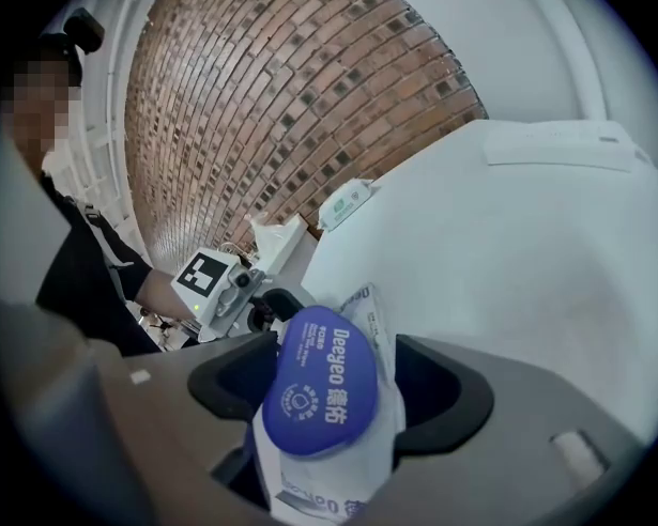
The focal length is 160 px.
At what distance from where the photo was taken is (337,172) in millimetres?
560

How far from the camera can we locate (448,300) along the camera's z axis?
12.5cm

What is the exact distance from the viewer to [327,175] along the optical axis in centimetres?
57.9

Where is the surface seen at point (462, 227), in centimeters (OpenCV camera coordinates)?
(15.9, -4.2, 15.5)

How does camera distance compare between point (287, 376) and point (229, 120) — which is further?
point (229, 120)

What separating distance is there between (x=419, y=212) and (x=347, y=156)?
16.33 inches

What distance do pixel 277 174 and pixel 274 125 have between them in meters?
0.201

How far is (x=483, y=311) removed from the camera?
96 mm

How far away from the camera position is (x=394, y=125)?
389mm

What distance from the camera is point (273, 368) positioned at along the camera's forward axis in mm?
79

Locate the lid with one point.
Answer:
[318,383]

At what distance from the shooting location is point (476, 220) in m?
0.143

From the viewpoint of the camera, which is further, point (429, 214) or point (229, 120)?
point (229, 120)

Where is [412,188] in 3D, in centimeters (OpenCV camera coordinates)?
(17.4, -15.6, 29.4)

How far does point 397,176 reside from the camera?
1.271 feet

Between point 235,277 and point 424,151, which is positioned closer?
point 235,277

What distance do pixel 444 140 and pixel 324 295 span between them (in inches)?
20.93

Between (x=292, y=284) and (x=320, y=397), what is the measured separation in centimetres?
15.7
